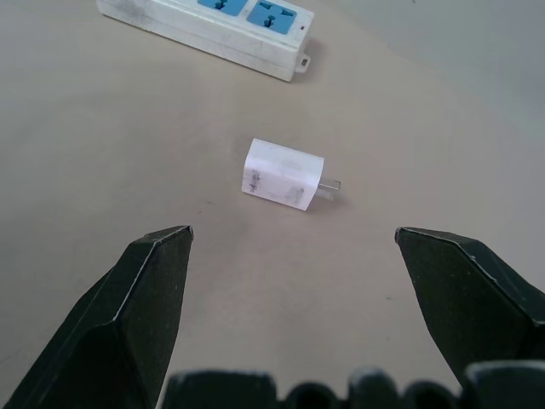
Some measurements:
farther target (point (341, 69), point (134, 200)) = point (341, 69)
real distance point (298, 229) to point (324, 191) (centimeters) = 3
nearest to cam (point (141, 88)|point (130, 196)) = point (130, 196)
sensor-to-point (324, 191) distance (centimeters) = 23
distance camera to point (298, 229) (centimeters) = 22
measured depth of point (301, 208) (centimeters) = 22
